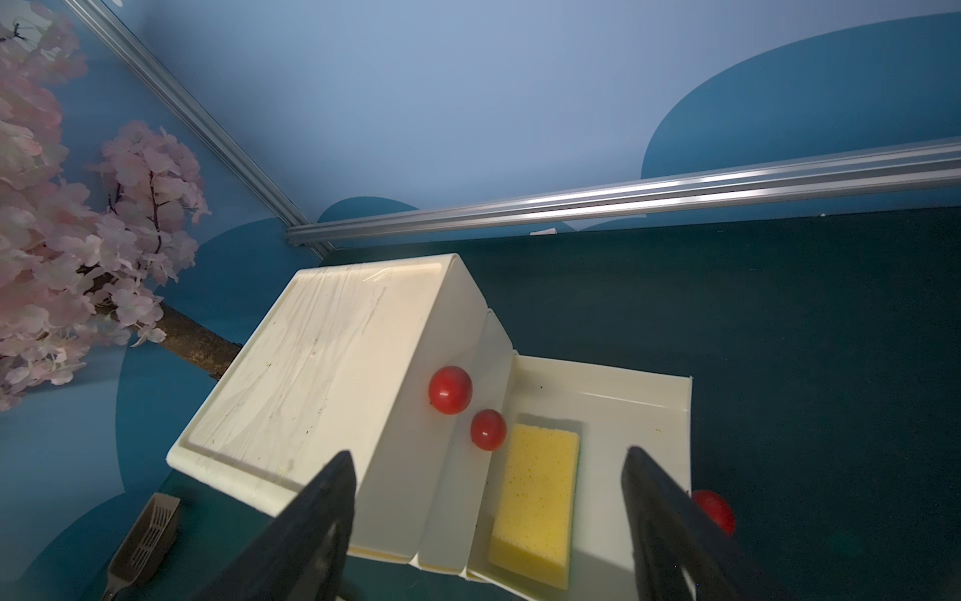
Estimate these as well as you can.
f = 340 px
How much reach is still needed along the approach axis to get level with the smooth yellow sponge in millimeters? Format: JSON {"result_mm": 142}
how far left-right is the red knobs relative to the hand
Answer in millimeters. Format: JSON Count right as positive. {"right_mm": -22}
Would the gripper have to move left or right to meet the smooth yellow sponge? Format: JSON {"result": "right"}
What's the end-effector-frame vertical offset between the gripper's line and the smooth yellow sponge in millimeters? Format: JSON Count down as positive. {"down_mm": 226}
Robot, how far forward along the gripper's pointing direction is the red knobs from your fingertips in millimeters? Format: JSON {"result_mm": 117}
